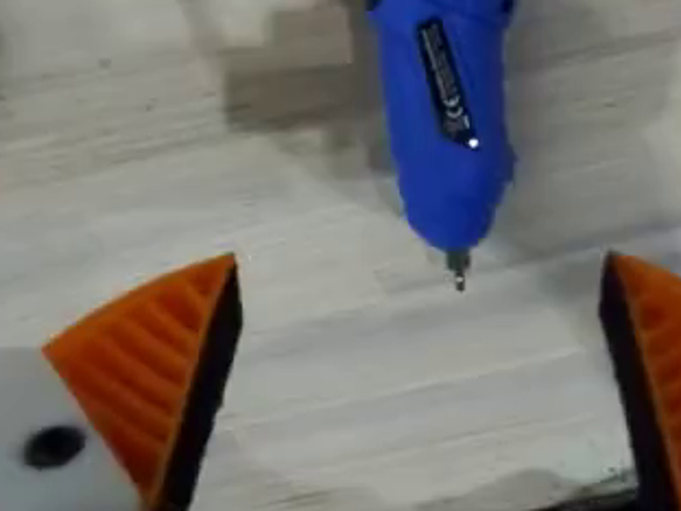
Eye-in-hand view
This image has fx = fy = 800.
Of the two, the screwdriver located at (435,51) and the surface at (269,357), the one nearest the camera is the screwdriver located at (435,51).
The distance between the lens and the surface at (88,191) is 35cm.
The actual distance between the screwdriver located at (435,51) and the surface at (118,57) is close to 13cm.
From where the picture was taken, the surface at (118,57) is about 32cm away.
